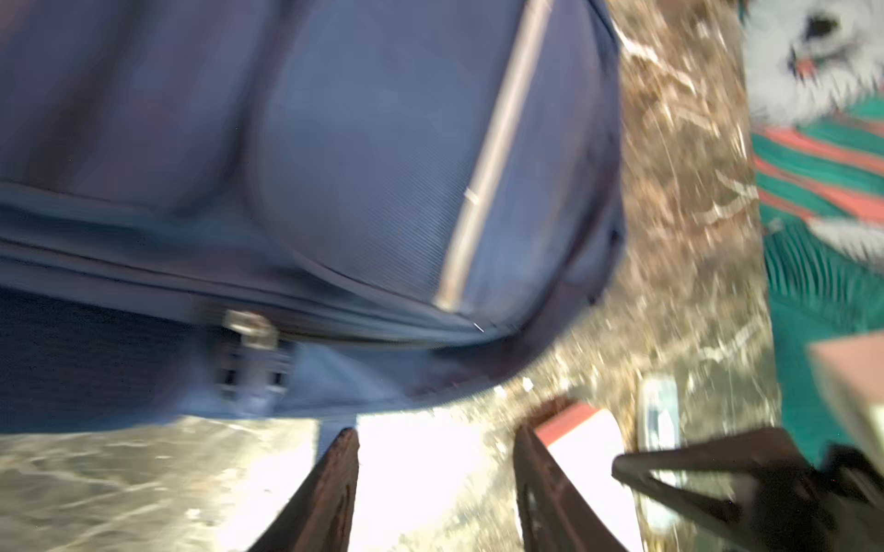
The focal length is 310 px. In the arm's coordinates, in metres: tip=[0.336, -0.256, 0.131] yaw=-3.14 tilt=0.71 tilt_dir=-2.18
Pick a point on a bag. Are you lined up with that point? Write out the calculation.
Bag: at (311, 208)
Where the gripper would land if lowered straight down: (368, 386)
Gap right in the picture ≈ -0.032 m
Gap up in the picture ≈ 0.078 m
Picture right, in the arm's axes = (cos(yaw), sin(yaw)) = (cos(-3.14), sin(-3.14)) = (-1.000, -0.002)
Picture up, in the arm's axes = (-sin(yaw), cos(yaw)) = (0.002, -1.000)
Move = gap right × picture right + gap up × picture up = -0.032 × (-1.000, -0.002) + 0.078 × (0.002, -1.000) = (0.032, -0.078) m
Target = tip + move = (0.336, -0.256) + (0.032, -0.078) = (0.368, -0.334) m
Distance to move = √(0.032² + (-0.078)²) = 0.084 m
Lined up (within 0.02 m)? 0.084 ≥ 0.02, so no
